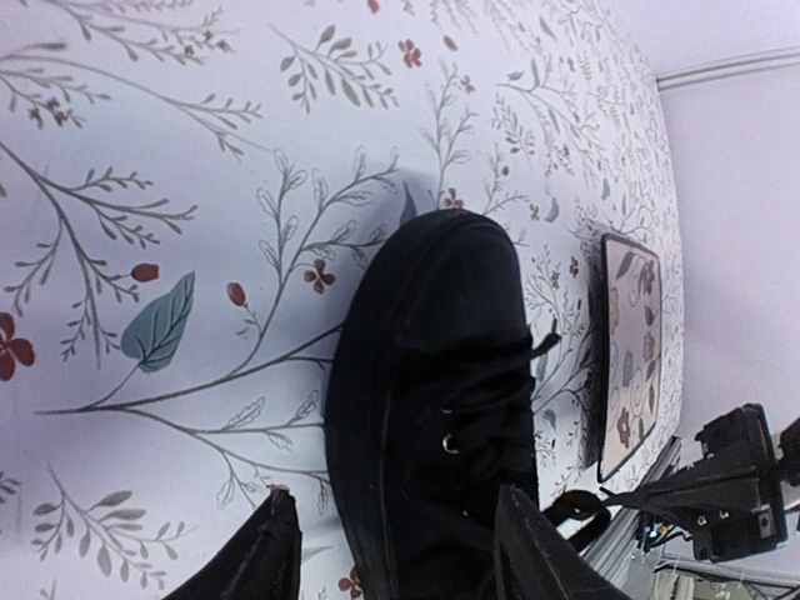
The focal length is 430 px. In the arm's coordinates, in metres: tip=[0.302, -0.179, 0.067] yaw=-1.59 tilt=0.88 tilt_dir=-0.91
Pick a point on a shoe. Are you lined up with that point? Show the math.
Shoe: pixel (429, 419)
Where the gripper would land if it went straight down: (277, 451)
Gap right in the picture ≈ 0.044 m
Gap up in the picture ≈ 0.011 m
Picture right, in the arm's axes = (cos(yaw), sin(yaw)) = (cos(-1.59), sin(-1.59)) = (-0.019, -1.000)
Picture up, in the arm's axes = (-sin(yaw), cos(yaw)) = (1.000, -0.019)
Move = gap right · picture right + gap up · picture up = 0.044 · (-0.019, -1.000) + 0.011 · (1.000, -0.019) = (0.010, -0.044) m
Goal = tip + move = (0.302, -0.179) + (0.010, -0.044) = (0.312, -0.223) m
Distance to move = √(0.010² + (-0.044)²) = 0.045 m
Lined up (within 0.02 m)? 0.045 ≥ 0.02, so no
